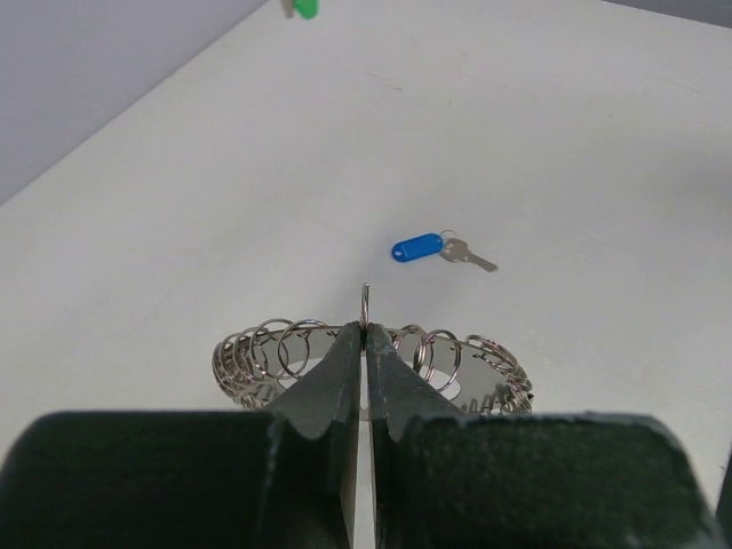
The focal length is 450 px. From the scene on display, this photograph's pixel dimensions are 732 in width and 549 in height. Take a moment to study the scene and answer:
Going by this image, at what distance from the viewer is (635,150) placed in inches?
17.92

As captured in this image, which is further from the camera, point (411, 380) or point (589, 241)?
point (589, 241)

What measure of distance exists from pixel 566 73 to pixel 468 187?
0.710ft

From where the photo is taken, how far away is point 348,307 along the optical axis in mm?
390

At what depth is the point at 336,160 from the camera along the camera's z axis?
19.11 inches

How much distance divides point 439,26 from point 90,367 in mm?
576

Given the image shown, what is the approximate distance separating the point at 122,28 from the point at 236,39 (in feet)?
0.50

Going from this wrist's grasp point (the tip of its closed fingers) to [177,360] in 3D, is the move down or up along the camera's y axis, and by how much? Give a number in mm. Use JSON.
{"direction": "down", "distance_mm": 50}

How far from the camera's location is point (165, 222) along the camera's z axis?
46.1cm

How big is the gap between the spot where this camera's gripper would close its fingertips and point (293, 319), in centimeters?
24.8

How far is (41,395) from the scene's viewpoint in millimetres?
371

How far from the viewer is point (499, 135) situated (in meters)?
0.48

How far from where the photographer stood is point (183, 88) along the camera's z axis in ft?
1.90

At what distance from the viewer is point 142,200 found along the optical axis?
0.48 meters

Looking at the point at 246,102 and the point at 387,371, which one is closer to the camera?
the point at 387,371

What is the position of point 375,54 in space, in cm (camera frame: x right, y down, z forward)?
(1.0, -29.5, 58.0)

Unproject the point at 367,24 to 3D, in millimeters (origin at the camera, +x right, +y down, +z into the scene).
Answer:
(-1, -356, 617)

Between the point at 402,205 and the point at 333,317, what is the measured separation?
137 millimetres

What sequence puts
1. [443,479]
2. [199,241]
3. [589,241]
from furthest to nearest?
[199,241] → [589,241] → [443,479]

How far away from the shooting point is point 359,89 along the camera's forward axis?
1.790ft

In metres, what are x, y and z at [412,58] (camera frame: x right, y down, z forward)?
(0.056, -0.284, 0.568)

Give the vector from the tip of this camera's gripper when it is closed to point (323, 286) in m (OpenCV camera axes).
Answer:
(-0.039, -0.013, 0.255)

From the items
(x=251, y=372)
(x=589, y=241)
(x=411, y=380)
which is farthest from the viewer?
(x=589, y=241)

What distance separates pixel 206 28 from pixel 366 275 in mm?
463

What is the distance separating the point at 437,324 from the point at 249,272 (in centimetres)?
17.9

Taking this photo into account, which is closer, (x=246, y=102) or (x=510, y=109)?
(x=510, y=109)

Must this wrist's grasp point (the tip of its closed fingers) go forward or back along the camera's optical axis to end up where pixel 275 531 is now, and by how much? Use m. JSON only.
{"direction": "back", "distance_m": 0.115}
